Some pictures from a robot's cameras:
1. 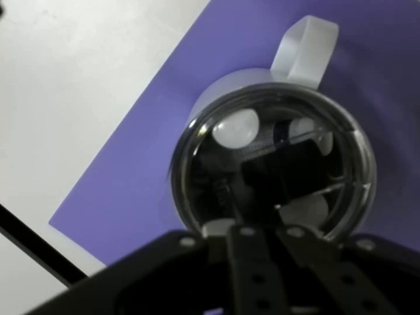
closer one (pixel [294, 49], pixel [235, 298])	Pixel [235, 298].
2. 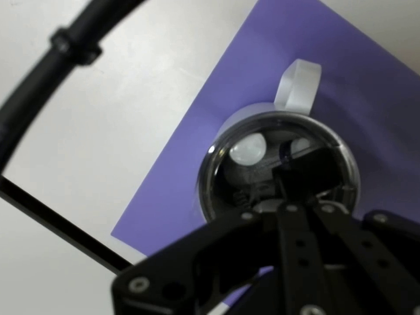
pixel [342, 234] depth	10.1 centimeters.
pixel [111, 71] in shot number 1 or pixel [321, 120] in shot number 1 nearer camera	Pixel [321, 120] in shot number 1.
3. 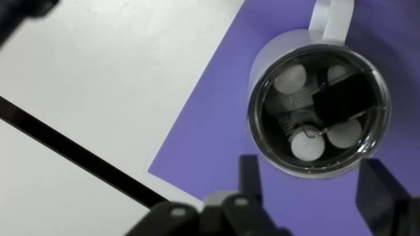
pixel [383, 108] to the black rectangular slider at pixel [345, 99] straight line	2.4 centimeters.
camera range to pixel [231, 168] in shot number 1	19.9 centimeters.
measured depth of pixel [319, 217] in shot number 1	20.0 centimeters.
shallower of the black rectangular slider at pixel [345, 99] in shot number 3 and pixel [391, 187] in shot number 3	Pixel [391, 187] in shot number 3.
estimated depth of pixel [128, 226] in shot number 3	40.6 centimeters.
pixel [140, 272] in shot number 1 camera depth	10.3 centimeters.
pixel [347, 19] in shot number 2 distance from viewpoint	23.3 centimeters.
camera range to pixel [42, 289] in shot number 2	32.8 centimeters.
